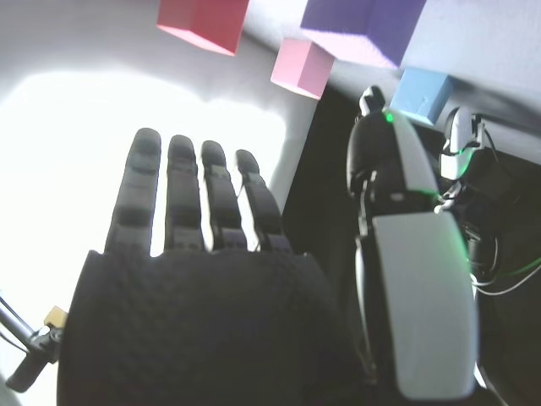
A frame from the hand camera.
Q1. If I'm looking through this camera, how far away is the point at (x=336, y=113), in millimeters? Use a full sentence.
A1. The range from the camera to the point at (x=336, y=113) is 801 millimeters.

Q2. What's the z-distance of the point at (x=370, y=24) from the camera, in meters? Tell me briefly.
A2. The point at (x=370, y=24) sits 0.14 meters from the camera.

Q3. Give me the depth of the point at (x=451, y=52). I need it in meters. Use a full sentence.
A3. The camera sees the point at (x=451, y=52) at a depth of 0.24 meters.

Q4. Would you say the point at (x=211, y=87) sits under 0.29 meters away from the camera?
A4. No.

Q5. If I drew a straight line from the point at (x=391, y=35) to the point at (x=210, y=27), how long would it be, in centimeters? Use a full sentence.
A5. The segment joining the point at (x=391, y=35) and the point at (x=210, y=27) has a length of 19 centimeters.

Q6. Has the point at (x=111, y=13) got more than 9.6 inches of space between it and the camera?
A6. Yes.

